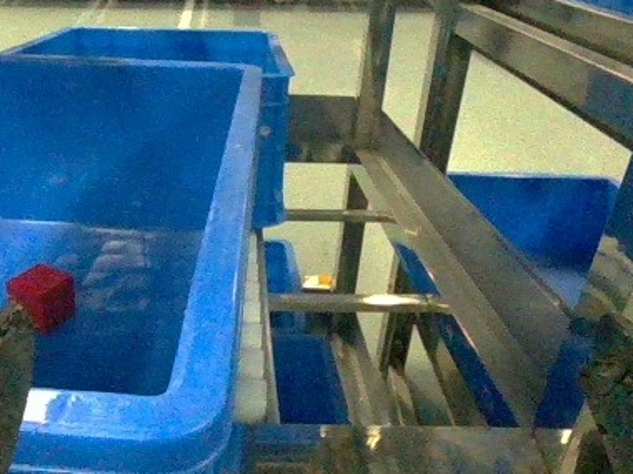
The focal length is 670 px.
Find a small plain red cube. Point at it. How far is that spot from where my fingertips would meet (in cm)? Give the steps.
Where the fingertips would meet: pixel (308, 330), depth ≈ 10.1 cm
Small plain red cube: pixel (44, 288), depth ≈ 49.2 cm
Ahead = object depth - fingertip depth = 49.2 - 10.1 = 39.1 cm
Right of the fingertips ≈ -16.0 cm
Down from the fingertips ≈ 5.8 cm
Distance = √(ahead² + right² + down²) = √(39.1² + (-16.0)² + 5.8²) = 42.6 cm
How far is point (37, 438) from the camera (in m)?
0.172
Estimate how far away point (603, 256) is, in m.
0.355
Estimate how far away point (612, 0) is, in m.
0.812
